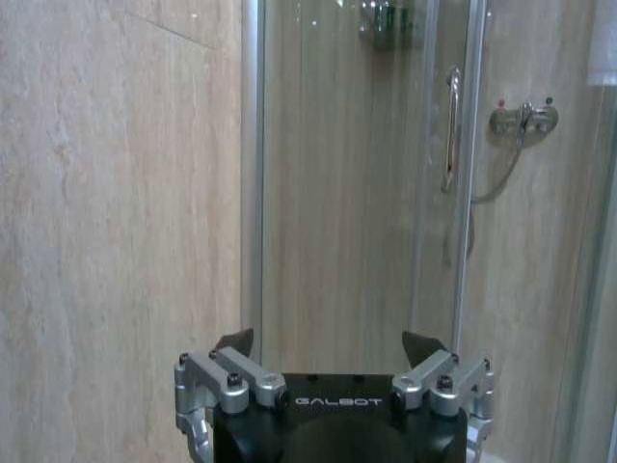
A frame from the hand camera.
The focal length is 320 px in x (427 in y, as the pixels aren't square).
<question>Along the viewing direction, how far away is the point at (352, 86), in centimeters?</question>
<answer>60.2 centimeters, roughly.</answer>
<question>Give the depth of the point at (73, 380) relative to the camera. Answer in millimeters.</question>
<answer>Depth: 456 millimeters.</answer>
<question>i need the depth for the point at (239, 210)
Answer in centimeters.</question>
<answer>70.6 centimeters.</answer>
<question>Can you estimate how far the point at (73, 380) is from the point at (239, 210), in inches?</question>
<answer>Roughly 14.5 inches.</answer>
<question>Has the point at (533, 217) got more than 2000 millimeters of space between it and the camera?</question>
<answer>Nope</answer>
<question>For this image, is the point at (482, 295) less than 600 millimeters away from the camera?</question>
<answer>Nope</answer>
